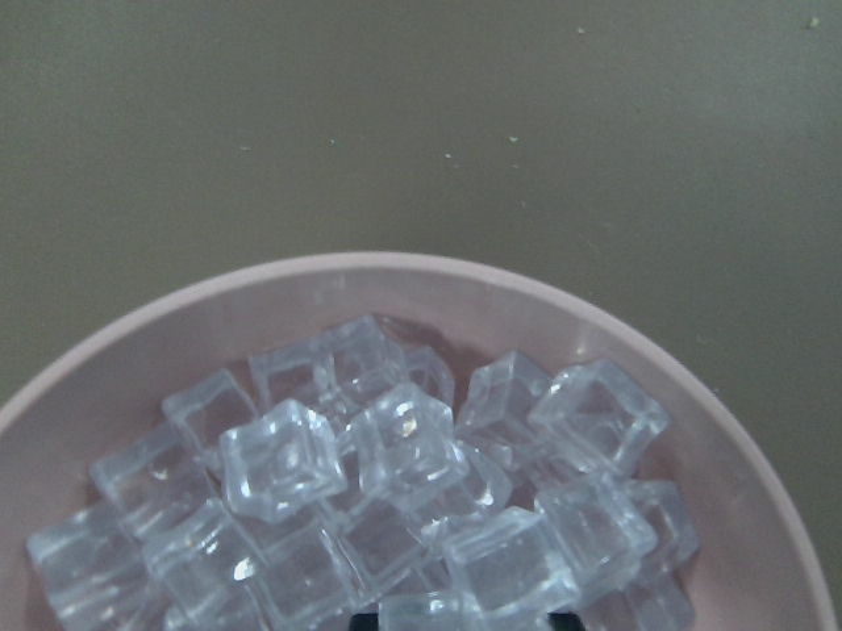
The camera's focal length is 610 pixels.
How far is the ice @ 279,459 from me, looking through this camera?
~17 cm.

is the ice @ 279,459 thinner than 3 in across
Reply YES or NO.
YES.

